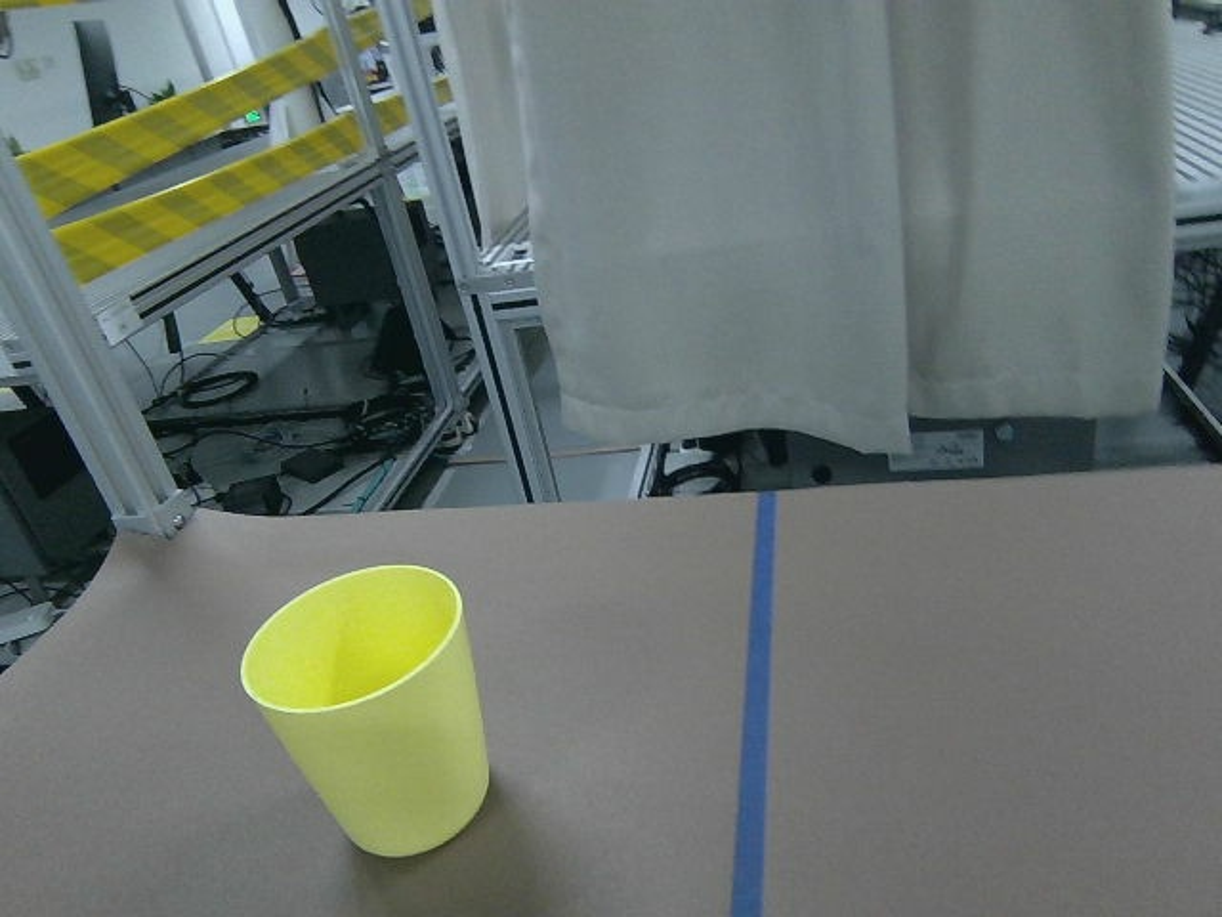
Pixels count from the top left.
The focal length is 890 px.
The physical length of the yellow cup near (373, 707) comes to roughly 108 millimeters.
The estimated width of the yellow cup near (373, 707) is 69 millimeters.
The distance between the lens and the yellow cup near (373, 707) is 282 millimeters.
